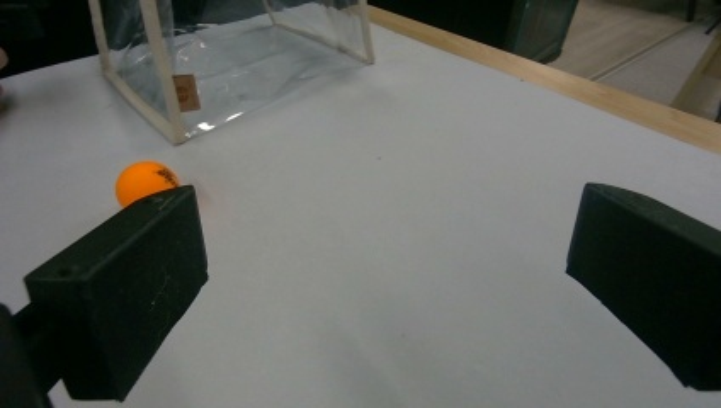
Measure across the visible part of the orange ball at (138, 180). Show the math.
Physical size ≈ 3.6 cm
Edge pixels: (116, 190), (169, 169)
Size in pixels = sqrt((169 - 116)^2 + (190 - 169)^2) = 57 px
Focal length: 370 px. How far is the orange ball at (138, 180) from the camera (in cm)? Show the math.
Distance from the camera = focal length * physical size / size in pixels = 370 * 3.6 / 57 = 23.4 cm
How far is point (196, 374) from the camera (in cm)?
18.6
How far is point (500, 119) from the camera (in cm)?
35.0
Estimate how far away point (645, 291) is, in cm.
7.1
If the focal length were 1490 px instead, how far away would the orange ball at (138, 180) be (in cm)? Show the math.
Distance from the camera = focal length * physical size / size in pixels = 1490 * 3.6 / 57 = 94.1 cm
